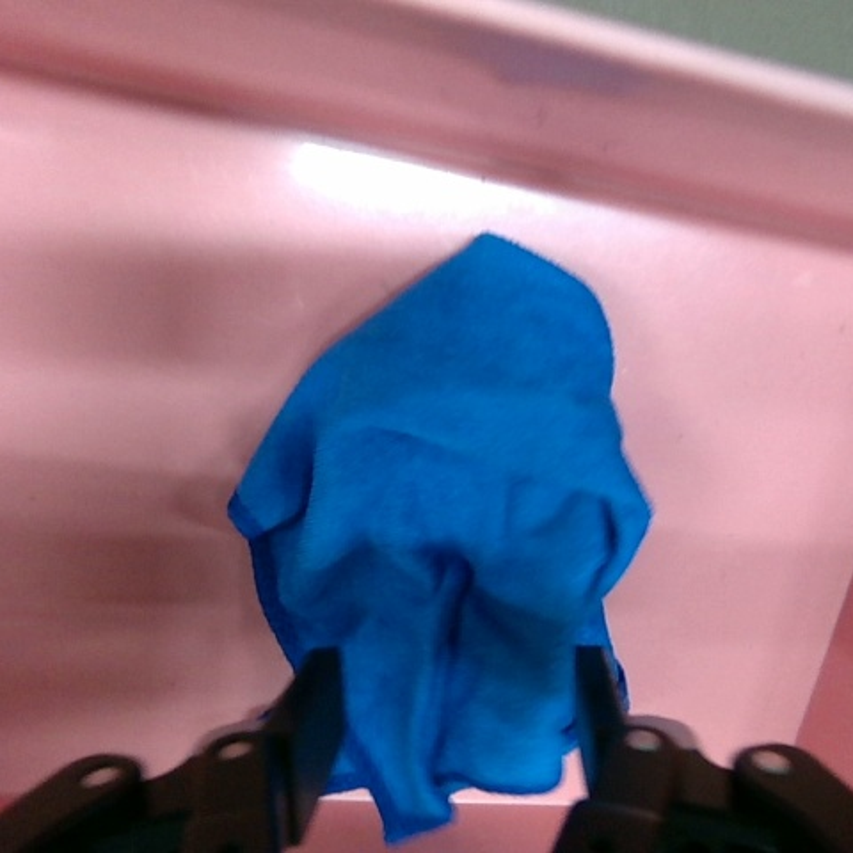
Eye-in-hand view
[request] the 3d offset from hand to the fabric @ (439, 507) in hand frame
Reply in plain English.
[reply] Estimate: 0.6 cm to the left, 3.5 cm up and 2.8 cm forward.
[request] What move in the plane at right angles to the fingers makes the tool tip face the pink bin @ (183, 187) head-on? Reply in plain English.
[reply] Jog 7.2 cm to the left and 12.0 cm up.
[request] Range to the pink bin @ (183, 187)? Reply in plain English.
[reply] Maybe 17.8 cm.
